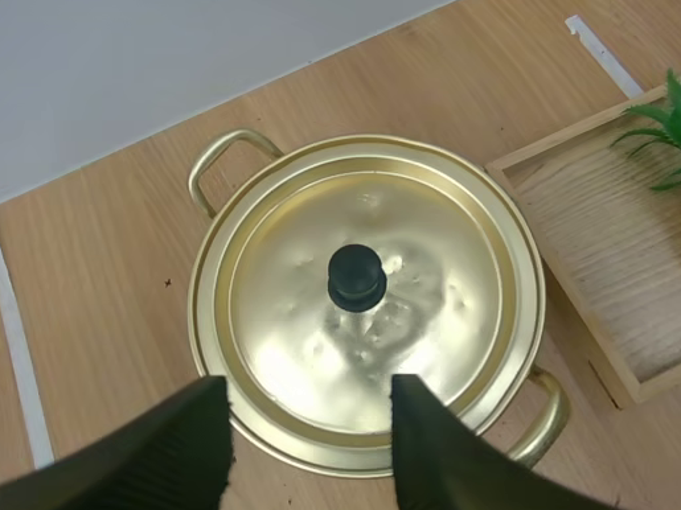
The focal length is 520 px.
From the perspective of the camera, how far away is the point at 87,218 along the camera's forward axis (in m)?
0.36

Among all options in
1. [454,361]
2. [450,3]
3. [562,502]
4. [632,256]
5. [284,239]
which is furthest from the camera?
[450,3]

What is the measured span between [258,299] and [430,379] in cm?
9.1

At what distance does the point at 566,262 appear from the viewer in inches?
11.81

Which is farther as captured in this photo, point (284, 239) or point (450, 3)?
point (450, 3)

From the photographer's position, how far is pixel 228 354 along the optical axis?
0.24m

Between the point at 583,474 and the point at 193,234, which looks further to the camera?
the point at 193,234

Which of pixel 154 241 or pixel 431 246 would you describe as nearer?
pixel 431 246

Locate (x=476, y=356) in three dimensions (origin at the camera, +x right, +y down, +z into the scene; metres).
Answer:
(0.061, 0.045, 0.227)

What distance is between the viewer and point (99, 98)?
15.59 inches

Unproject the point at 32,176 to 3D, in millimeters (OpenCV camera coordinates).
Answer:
(-221, -56, 378)

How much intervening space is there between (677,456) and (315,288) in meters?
0.21

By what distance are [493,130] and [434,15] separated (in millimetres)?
111

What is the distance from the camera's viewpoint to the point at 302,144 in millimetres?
364

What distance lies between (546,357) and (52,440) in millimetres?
297

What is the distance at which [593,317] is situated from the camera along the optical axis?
0.891 ft

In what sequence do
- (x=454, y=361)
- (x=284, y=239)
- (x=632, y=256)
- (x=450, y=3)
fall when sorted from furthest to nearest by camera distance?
(x=450, y=3) > (x=632, y=256) > (x=284, y=239) > (x=454, y=361)

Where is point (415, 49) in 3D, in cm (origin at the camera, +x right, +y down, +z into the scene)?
(5.6, -15.3, 38.2)

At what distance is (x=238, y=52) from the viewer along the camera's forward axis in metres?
0.40

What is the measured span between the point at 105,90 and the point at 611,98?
1.210 feet

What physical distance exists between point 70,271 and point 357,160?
0.703ft

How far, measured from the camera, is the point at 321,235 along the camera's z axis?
0.26 metres

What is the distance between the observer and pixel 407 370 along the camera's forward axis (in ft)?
0.75
